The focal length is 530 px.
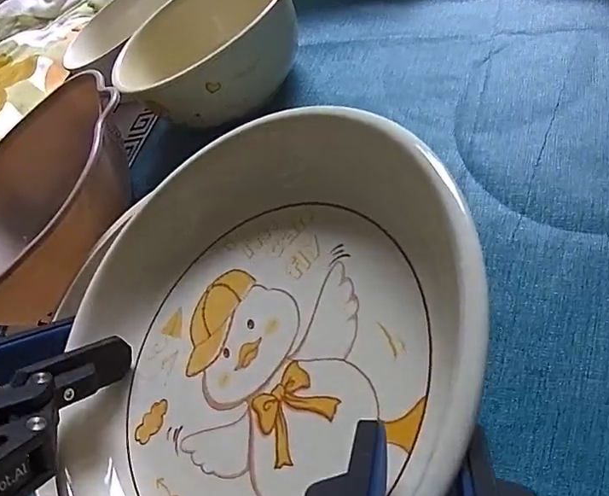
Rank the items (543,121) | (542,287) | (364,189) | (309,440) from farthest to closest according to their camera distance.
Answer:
(543,121) > (542,287) > (364,189) > (309,440)

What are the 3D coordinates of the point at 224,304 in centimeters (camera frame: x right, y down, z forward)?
(-2.6, 1.8, 17.1)

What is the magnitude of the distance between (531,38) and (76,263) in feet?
0.837

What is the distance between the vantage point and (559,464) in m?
0.145

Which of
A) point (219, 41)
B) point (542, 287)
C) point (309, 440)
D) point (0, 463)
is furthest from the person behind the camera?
point (219, 41)

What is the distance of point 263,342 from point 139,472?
0.062 meters

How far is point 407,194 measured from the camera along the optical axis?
0.442ft

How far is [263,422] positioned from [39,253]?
0.516 ft

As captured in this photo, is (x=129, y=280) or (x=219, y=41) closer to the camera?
(x=129, y=280)

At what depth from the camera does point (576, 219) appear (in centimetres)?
18.4

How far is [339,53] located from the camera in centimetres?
28.8

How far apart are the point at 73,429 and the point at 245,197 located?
3.96 inches

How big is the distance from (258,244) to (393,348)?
0.214ft

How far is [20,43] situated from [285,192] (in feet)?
3.686

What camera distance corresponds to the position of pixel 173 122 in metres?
0.295

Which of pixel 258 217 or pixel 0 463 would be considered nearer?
pixel 0 463

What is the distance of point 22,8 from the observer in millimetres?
1036

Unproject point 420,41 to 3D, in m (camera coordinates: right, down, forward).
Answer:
(0.059, -0.114, 0.267)

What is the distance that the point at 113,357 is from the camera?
176 mm

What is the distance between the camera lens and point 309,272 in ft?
0.512

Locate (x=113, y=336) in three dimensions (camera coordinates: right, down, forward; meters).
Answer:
(-0.073, 0.031, 0.188)

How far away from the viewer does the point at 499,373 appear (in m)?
0.170

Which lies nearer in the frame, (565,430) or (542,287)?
(565,430)
